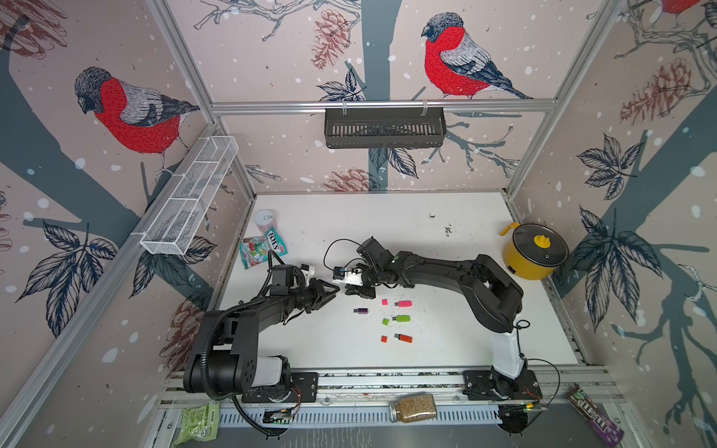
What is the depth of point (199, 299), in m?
0.910
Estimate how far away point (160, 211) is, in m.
0.693
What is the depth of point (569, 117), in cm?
92.8
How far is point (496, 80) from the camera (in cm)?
91.2
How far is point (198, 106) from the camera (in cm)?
91.5
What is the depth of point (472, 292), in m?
0.500
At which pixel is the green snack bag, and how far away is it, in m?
(201, 423), 0.687 m
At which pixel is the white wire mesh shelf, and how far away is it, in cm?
(188, 194), 80.0 cm
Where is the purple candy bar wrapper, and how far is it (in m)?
(611, 435), 0.668 m
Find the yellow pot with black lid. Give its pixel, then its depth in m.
(533, 251), 0.925 m
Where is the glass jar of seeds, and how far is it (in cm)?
(413, 407), 67.7 cm
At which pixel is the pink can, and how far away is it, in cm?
(265, 220), 107.5 cm
